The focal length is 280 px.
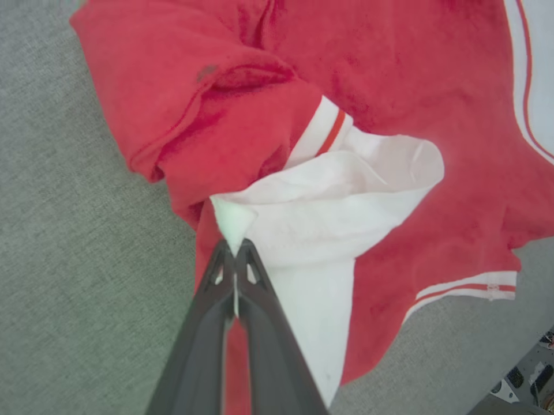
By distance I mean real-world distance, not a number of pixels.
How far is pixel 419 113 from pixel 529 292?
0.140 m

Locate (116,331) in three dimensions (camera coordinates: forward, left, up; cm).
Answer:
(12.5, 7.5, -5.8)

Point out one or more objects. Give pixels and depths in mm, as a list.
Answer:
- garment [391, 104]: 161 mm

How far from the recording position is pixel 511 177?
0.178m

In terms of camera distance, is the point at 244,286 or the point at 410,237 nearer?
the point at 244,286

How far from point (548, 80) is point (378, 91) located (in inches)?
5.29

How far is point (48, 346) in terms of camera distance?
117 millimetres

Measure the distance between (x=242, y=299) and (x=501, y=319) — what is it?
196mm

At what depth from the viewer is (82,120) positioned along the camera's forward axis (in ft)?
0.404

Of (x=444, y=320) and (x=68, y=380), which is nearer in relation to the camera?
(x=68, y=380)

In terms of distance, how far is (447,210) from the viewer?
165mm

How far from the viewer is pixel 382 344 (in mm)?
152

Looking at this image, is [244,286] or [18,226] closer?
[244,286]

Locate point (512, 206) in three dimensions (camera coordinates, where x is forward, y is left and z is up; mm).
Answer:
(175, -134, 1)

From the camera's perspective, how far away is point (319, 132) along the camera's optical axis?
0.413 feet

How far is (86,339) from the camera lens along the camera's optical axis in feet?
0.399

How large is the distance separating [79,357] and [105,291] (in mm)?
33

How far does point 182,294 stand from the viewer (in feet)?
0.435
